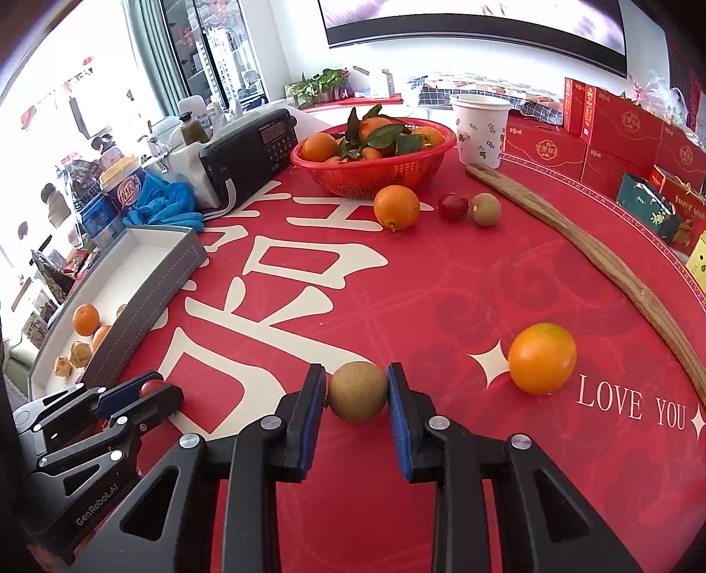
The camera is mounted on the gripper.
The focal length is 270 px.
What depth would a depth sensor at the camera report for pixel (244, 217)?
~0.278 m.
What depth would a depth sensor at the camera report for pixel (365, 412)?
~0.102 m.
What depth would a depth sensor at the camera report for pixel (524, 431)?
~0.101 m.
